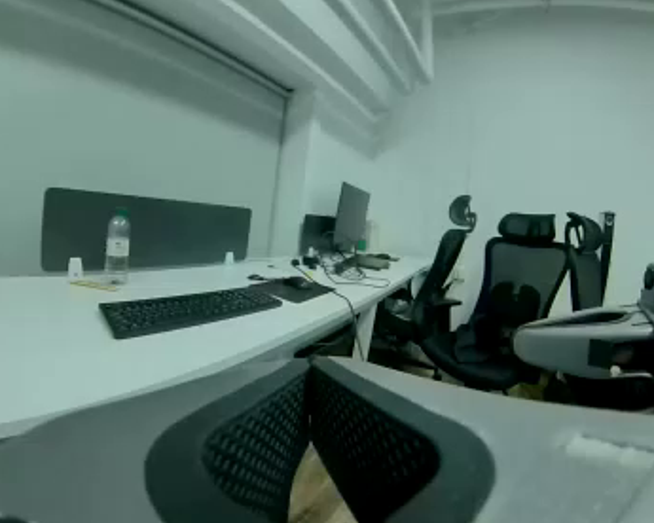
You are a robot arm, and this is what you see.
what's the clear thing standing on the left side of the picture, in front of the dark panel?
a plastic bottle with a green cap
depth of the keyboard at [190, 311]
0.62 meters
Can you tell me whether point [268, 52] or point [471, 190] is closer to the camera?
Point [268, 52]
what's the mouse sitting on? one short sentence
The mouse is on a dark mouse pad.
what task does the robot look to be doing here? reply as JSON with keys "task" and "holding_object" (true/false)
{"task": "unclear, gripper is facing an office desk but not handling anything on it", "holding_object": false}
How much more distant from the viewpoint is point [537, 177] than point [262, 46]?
0.69 meters
